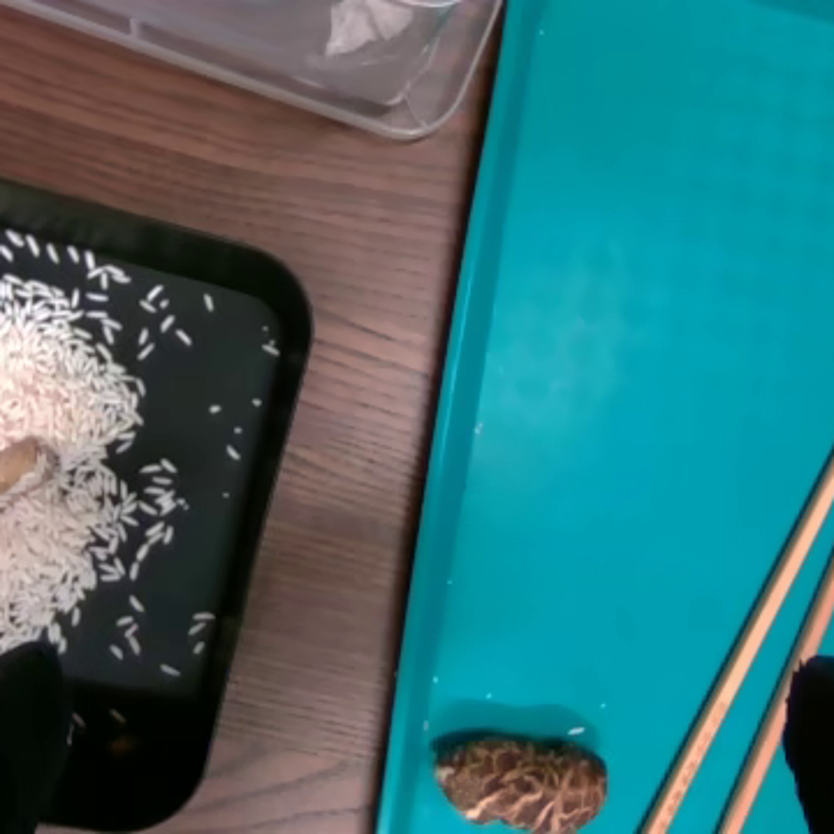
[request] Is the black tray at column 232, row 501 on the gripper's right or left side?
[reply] left
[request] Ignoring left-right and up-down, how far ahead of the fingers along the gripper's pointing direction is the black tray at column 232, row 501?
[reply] 6.2 inches
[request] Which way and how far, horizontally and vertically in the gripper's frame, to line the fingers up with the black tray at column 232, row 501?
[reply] 2.8 inches to the left, then 2.9 inches down
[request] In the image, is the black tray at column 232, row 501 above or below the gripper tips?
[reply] above
